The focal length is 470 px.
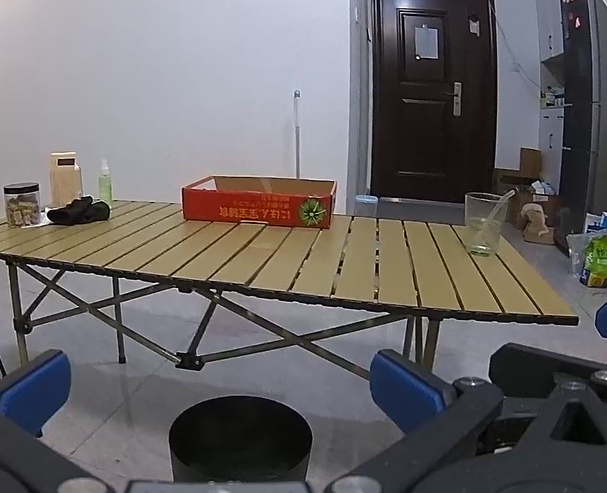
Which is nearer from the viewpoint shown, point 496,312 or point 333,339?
point 496,312

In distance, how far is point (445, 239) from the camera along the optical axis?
0.948 m

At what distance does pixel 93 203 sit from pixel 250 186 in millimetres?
406

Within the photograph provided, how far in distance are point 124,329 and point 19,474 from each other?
2.595 ft

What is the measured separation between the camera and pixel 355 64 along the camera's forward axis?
231.7 cm

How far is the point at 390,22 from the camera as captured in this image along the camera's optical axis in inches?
157.95

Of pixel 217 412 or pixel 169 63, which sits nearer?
pixel 217 412

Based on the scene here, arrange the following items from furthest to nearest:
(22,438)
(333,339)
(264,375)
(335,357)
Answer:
1. (333,339)
2. (264,375)
3. (335,357)
4. (22,438)

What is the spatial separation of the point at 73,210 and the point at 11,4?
2.355m

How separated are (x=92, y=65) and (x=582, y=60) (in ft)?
9.519

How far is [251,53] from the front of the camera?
2111 millimetres

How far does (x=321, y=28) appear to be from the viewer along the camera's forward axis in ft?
6.677

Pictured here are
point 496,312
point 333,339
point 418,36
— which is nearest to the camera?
point 496,312

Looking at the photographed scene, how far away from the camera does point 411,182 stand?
171.00 inches

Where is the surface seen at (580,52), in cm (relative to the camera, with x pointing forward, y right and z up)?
(237.1, 178.2, 115.9)

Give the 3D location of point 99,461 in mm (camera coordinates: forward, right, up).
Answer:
(888, -432, -484)

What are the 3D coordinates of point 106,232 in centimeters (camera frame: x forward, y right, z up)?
(89.7, -39.9, 2.9)

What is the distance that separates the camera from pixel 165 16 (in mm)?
2130

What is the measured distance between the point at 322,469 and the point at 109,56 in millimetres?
2261

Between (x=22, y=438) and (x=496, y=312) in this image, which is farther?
(x=496, y=312)

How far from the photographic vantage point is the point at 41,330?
1.443m

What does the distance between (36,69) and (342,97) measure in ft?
5.955

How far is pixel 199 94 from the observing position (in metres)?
2.205
